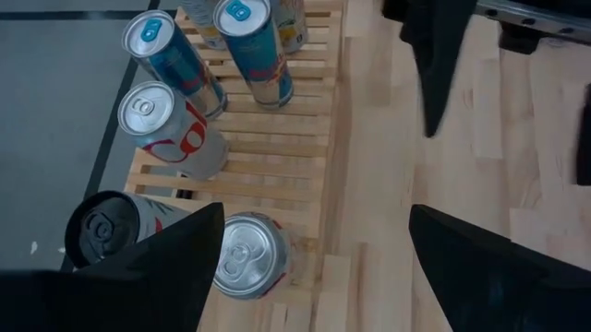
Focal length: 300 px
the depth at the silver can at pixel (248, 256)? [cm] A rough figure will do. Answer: I'd say 21 cm.
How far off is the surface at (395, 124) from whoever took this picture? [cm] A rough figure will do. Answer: The depth is 52 cm.
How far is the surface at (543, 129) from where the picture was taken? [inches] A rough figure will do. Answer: Around 19 in.
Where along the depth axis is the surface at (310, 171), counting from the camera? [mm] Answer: Roughly 347 mm from the viewpoint.
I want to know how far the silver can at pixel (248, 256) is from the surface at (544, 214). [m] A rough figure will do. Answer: I'd say 0.47 m.
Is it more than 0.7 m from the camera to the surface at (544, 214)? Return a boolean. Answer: false
